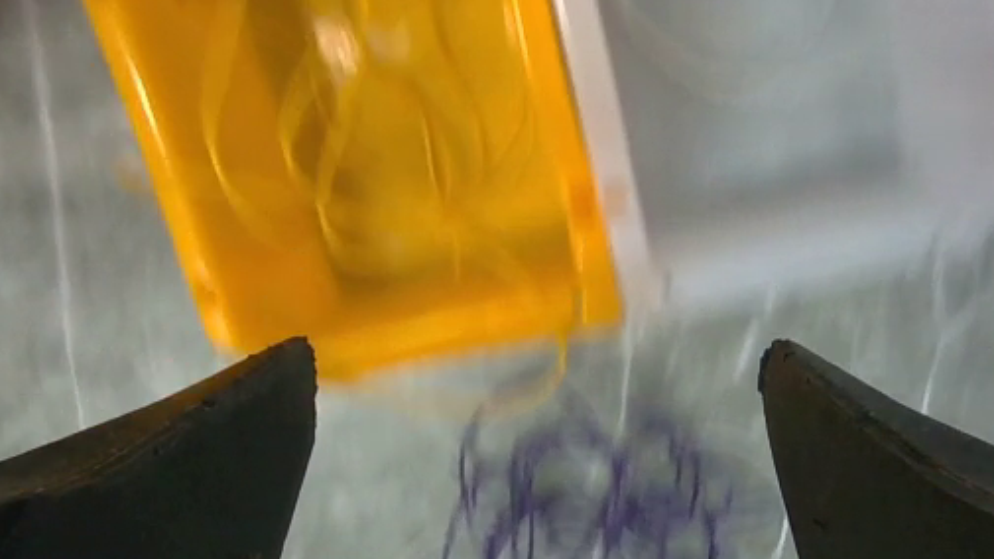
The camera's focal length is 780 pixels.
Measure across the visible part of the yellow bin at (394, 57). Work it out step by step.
Real span ~ 12.0 cm
Edge pixels: (132, 118), (554, 21)
Span in pixels = sqrt((554 - 132)**2 + (118 - 21)**2) = 433 px
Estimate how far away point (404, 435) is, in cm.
32.3
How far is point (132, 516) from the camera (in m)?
0.087
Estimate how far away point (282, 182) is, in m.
0.270
